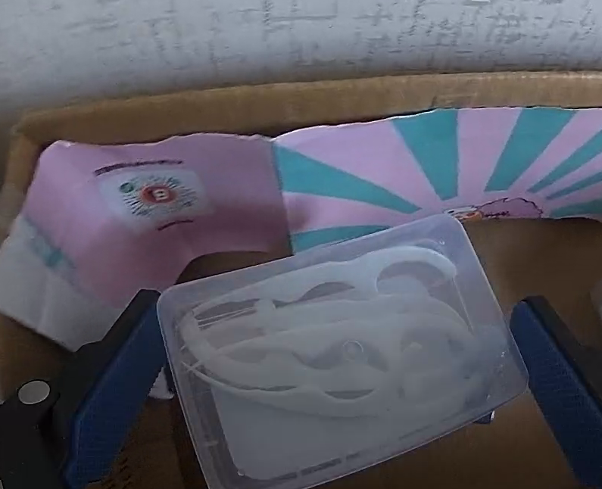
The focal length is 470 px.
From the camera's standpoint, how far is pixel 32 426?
0.071 meters

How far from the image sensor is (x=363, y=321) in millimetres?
122

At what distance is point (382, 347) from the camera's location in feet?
0.395

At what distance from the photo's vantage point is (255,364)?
0.386 ft

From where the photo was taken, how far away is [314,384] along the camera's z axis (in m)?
0.117

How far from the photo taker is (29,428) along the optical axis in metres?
0.070

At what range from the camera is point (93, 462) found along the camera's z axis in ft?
0.248

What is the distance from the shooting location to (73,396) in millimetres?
78

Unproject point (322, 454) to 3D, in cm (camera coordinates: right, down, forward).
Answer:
(0.5, 5.4, 11.0)

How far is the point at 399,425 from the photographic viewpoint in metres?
0.114
